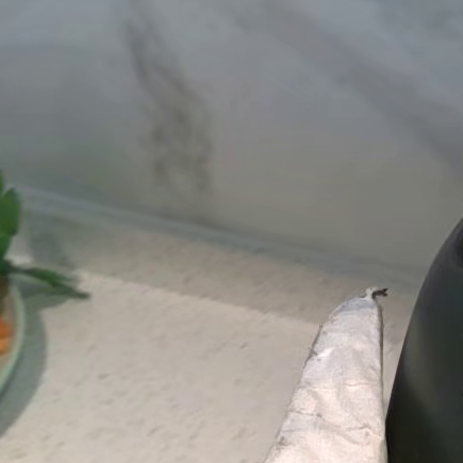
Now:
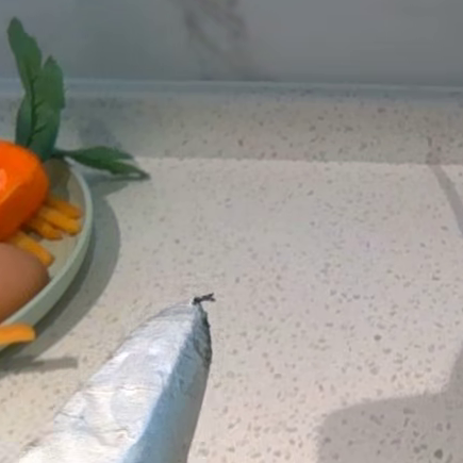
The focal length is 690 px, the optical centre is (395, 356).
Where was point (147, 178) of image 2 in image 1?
[87, 298]
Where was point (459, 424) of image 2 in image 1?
out of view
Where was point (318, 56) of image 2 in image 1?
[276, 223]
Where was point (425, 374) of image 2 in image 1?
out of view
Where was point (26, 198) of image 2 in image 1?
out of view
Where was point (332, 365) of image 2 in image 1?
out of view
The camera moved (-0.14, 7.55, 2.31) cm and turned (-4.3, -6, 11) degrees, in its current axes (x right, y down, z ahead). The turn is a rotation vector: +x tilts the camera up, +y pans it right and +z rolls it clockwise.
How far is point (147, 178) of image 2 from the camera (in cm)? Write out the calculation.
Same point in image 1: (87, 298)
Lens distortion: small
Corrected for the turn = (87, 298) rotated by (4.3, 6, -11) degrees = (158, 300)
Disparity in y = 300 − 178 = 122 px
Pixels from centre = 300 − 356 = -56 px
Depth = (focal length × move down − pixels from centre × move ahead) ÷ disparity = (690 × 7.55 − (-56) × 2.31) ÷ 122 = (5209.5 − (-129.36)) ÷ 122 = 5338.86 ÷ 122 = 43.8 cm
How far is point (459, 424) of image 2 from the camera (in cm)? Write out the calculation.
Same point in image 1: out of view, so can't triangulate
Estimated depth ≈ 31.6 cm
